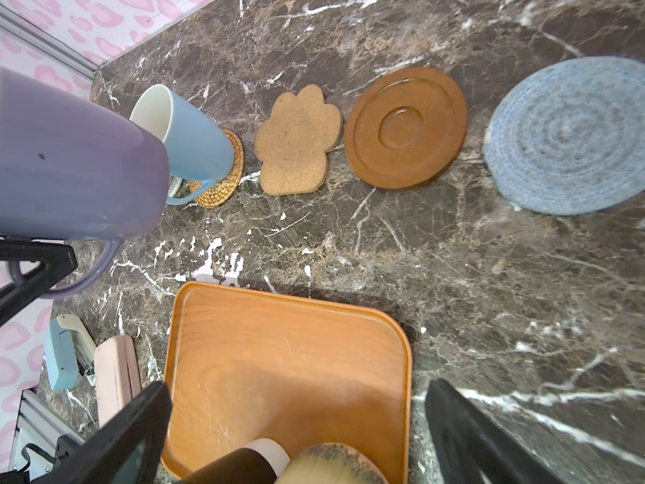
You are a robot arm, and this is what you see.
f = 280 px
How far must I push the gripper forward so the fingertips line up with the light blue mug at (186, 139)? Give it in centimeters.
roughly 25 cm
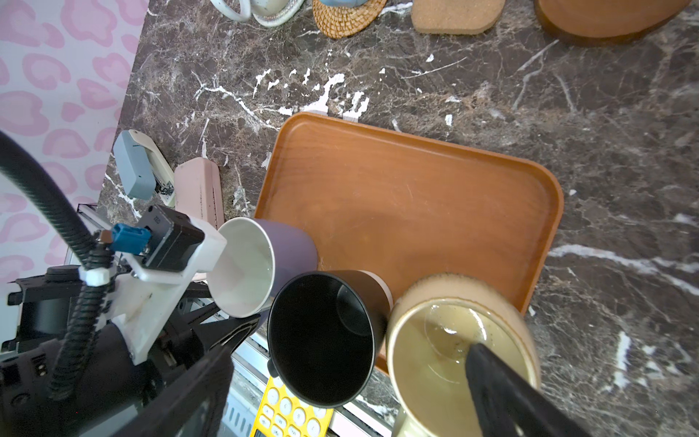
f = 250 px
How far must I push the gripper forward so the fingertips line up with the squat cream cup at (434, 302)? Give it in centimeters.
roughly 6 cm
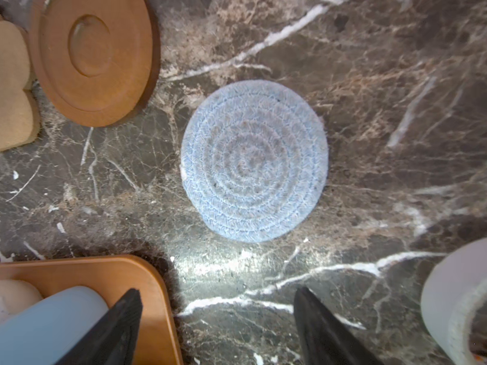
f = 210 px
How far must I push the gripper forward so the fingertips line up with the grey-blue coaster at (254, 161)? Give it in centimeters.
roughly 7 cm
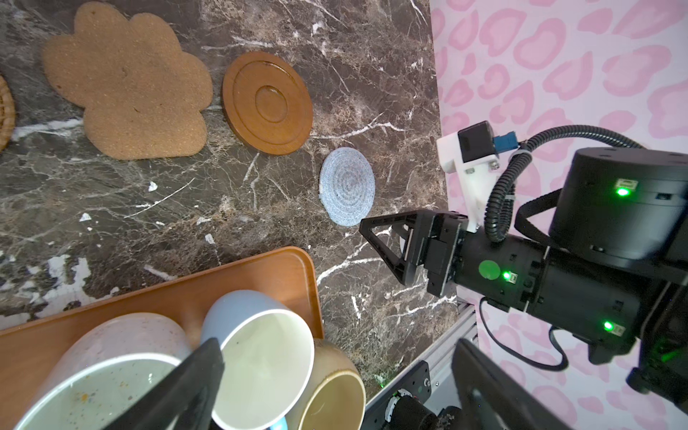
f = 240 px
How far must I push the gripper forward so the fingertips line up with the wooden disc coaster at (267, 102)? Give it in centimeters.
roughly 25 cm
